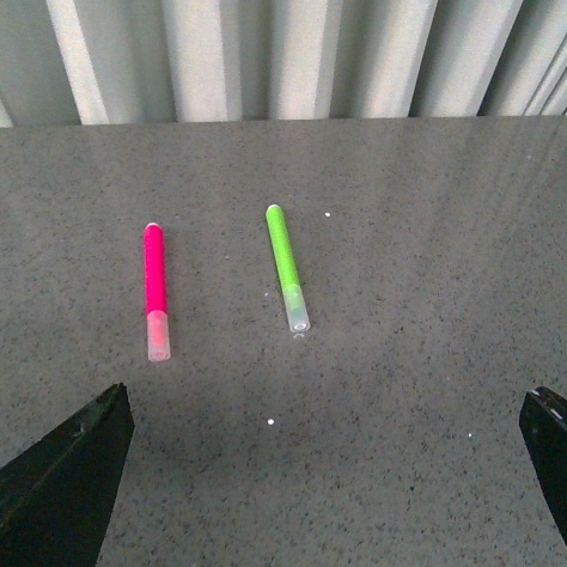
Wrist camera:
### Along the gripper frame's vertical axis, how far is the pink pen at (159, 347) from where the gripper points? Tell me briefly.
It's 13.2cm down in the gripper's frame.

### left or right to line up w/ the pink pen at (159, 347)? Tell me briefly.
From what I can see, left.

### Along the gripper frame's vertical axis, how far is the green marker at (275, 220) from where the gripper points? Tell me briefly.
Shift 8.7cm down.

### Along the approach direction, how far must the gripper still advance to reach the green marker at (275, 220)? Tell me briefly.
Estimated 32.4cm.

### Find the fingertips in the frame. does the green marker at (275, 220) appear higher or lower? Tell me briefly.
In the frame, the green marker at (275, 220) appears higher than the fingertips.

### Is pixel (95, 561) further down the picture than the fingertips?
Yes.

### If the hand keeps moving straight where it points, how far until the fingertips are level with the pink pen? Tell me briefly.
19.6cm along the approach axis.

